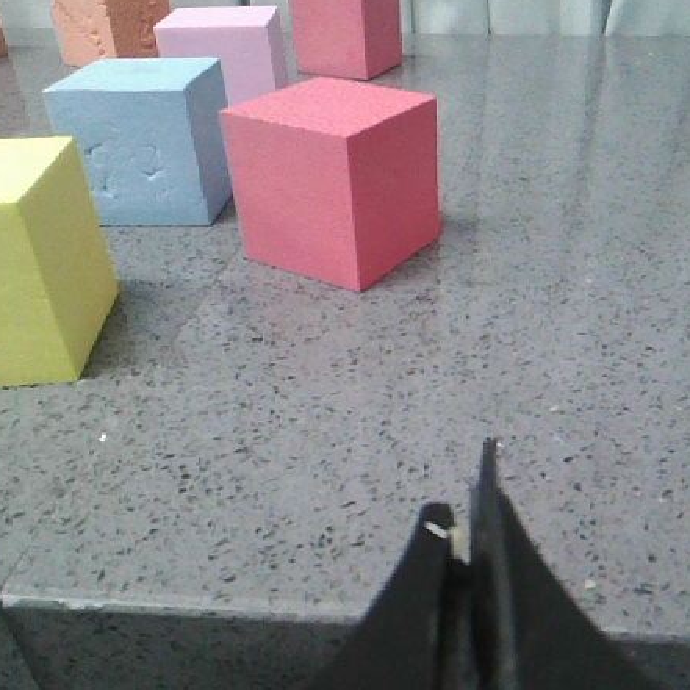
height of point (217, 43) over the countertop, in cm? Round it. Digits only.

5

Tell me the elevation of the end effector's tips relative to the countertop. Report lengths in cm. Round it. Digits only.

6

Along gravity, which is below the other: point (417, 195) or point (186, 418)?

point (186, 418)

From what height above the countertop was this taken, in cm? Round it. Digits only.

15

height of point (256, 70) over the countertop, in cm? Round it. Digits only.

4

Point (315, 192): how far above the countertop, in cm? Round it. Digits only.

4

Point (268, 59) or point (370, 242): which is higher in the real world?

point (268, 59)

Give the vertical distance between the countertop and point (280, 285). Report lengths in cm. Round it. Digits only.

0

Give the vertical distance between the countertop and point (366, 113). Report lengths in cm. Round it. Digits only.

6

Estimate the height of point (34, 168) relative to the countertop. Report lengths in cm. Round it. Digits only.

6

